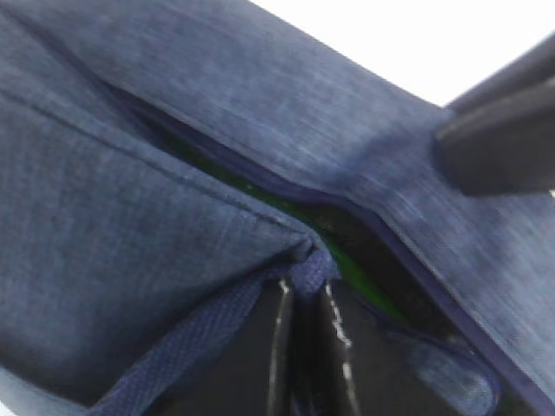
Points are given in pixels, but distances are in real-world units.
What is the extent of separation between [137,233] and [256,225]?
1.01 inches

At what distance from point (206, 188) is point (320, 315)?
0.04m

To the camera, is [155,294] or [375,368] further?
[155,294]

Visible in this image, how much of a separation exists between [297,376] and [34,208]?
6.5cm

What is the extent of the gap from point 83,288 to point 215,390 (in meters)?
0.05

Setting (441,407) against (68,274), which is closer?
(441,407)

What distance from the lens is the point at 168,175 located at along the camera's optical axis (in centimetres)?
10.5

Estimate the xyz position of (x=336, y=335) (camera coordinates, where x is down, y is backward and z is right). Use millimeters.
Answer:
(23, -92, 11)

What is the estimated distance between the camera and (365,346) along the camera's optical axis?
8.7 centimetres

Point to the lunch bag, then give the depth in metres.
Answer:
[118, 178], 0.106 metres

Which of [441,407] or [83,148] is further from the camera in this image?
[83,148]

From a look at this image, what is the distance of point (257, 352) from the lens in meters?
0.09

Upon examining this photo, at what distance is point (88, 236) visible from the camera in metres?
0.11

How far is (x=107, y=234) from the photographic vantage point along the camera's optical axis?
4.36 inches

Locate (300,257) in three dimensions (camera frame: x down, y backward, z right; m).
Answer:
(0.010, -0.106, 0.005)

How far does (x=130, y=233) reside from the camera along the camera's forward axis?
110 mm

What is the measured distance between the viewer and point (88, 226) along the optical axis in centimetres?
11.1

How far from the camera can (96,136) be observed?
10.4cm
